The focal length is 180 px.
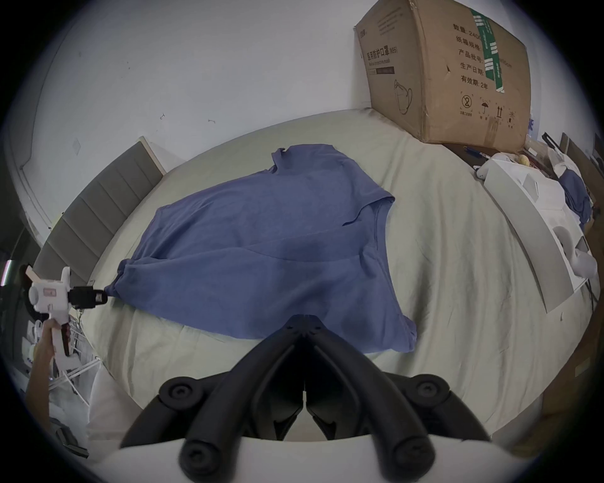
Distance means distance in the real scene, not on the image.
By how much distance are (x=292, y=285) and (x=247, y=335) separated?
7.8 cm

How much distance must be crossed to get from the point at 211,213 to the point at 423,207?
40.8 cm

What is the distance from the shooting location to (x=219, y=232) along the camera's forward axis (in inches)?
12.20

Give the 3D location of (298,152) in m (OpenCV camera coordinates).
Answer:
(-0.008, -0.231, 0.426)

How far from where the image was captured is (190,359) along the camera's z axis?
0.167m

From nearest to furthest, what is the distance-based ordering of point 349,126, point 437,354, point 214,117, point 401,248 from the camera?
point 437,354 < point 401,248 < point 349,126 < point 214,117

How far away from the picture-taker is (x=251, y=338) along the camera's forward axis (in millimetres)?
173

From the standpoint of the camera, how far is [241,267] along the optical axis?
22.7cm

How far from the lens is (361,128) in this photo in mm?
508

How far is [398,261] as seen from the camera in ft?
0.622

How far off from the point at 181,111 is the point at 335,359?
136.6cm

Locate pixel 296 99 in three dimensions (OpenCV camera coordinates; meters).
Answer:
(-0.030, -0.770, 0.773)

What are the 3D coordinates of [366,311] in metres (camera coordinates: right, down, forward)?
(0.062, 0.067, 0.156)

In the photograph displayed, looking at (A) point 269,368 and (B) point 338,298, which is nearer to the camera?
(A) point 269,368

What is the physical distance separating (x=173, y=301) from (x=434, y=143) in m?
0.690

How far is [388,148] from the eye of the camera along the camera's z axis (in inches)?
14.70

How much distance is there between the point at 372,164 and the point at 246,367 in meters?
0.386

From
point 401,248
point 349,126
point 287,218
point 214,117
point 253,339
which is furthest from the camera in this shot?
point 214,117

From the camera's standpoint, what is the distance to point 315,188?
32.0 cm

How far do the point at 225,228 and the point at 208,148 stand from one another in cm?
102.4

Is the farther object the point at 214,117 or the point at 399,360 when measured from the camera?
the point at 214,117

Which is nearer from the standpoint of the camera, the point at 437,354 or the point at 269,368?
the point at 269,368

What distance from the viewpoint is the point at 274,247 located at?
238 millimetres
